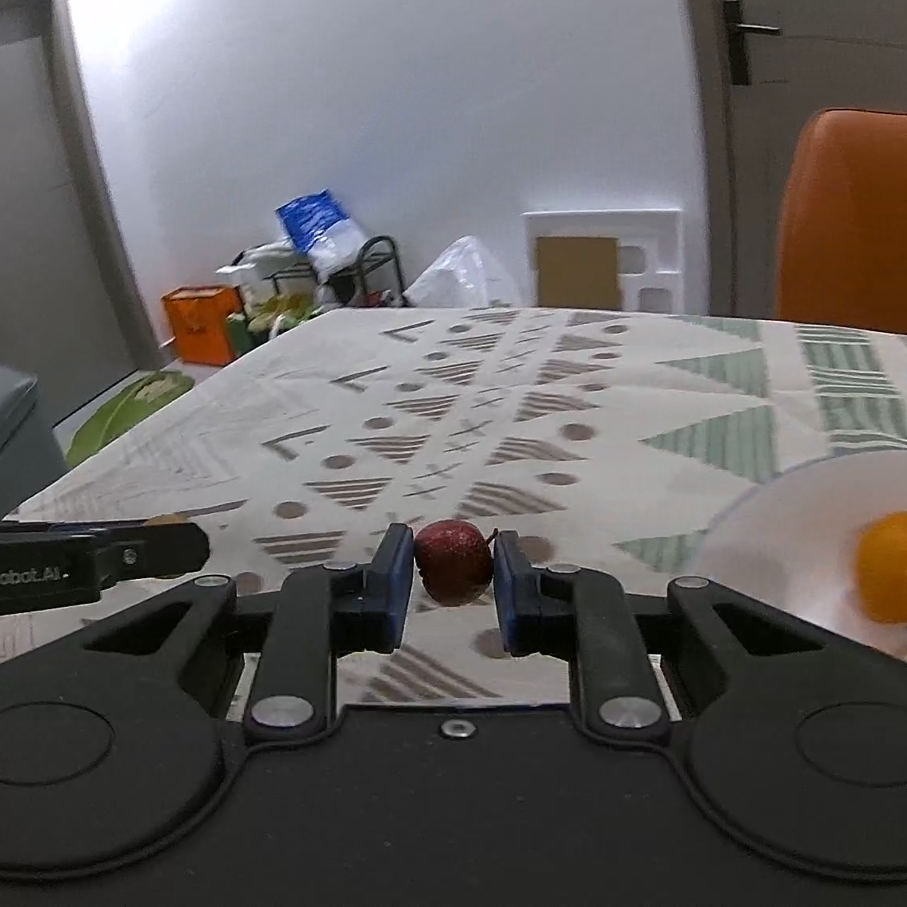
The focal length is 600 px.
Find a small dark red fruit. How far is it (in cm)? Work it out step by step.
Pixel: (451, 553)
Opposite edges: (439, 521), (469, 601)
Size in pixels = √((469 − 439)² + (601 − 521)²) = 85 px
Real size ≈ 1.9 cm
Distance = focal length × real size ÷ size in pixels = 600 × 1.9 ÷ 85 = 13.4 cm
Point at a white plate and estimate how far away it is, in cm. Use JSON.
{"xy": [782, 546], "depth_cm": 19.2}
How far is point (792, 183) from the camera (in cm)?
51.7
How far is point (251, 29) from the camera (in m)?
1.751
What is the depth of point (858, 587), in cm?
17.3
